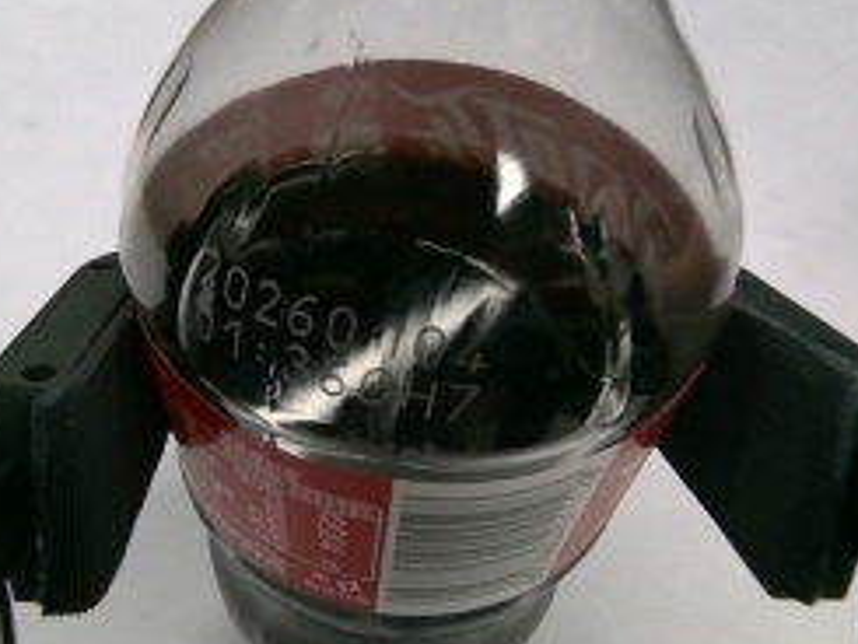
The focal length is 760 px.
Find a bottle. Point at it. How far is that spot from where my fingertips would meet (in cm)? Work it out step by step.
Where the fingertips would meet: pixel (418, 304), depth ≈ 11.2 cm
Bottle: pixel (436, 229), depth ≈ 6.8 cm
Forward = object depth - fingertip depth = 6.8 - 11.2 = -4.4 cm
Right of the fingertips ≈ -0.2 cm
Down from the fingertips ≈ -0.8 cm
Distance = √(forward² + right² + down²) = √((-4.4)² + (-0.2)² + (-0.8)²) = 4.5 cm
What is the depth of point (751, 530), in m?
0.090
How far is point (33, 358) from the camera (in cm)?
8.0
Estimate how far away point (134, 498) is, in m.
0.091
